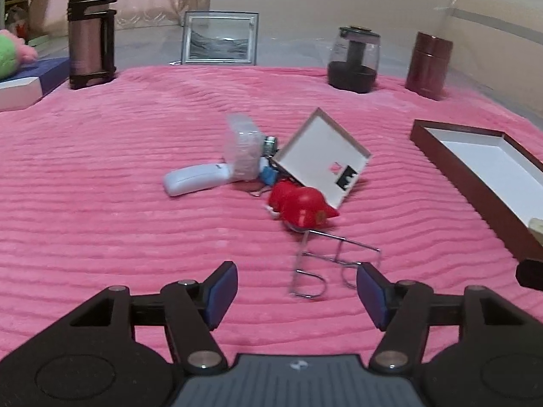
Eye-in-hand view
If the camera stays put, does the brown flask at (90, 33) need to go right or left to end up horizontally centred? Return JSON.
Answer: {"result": "right"}
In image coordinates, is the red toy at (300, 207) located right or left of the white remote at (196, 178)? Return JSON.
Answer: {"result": "right"}
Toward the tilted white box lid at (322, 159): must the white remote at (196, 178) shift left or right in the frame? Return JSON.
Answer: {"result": "right"}
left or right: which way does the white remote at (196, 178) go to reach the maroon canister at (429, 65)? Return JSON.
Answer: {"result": "right"}
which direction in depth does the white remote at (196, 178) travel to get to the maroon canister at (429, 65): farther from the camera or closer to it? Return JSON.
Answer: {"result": "farther"}
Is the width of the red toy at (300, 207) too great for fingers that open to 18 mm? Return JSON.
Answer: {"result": true}
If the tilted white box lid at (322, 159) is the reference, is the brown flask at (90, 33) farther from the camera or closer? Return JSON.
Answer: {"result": "farther"}
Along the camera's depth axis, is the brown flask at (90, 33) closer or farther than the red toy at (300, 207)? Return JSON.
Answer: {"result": "farther"}
